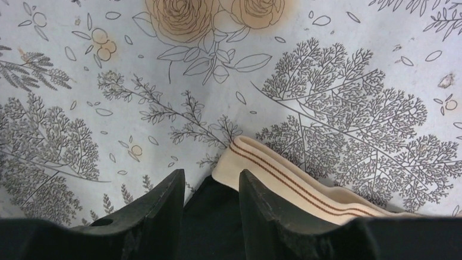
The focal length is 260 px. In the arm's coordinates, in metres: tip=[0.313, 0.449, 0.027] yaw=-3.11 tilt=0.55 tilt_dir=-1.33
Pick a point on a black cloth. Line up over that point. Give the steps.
Black cloth: pixel (210, 257)
Going straight down, the gripper lands at: (213, 167)
Error right in the image ≈ -0.004 m
Error up in the image ≈ -0.079 m
Image right, in the arm's axes = (cos(yaw), sin(yaw)) = (cos(-3.11), sin(-3.11)) = (-1.000, -0.032)
Image up, in the arm's axes = (-sin(yaw), cos(yaw)) = (0.032, -1.000)
Move = error right · image right + error up · image up = -0.004 · (-1.000, -0.032) + (-0.079) · (0.032, -1.000) = (0.001, 0.079) m
New position = tip + move = (0.313, 0.449) + (0.001, 0.079) = (0.314, 0.528) m
Length of the move = √(0.001² + 0.079²) = 0.079 m
Lined up before moving (within 0.02 m)? 0.079 ≥ 0.02, so no
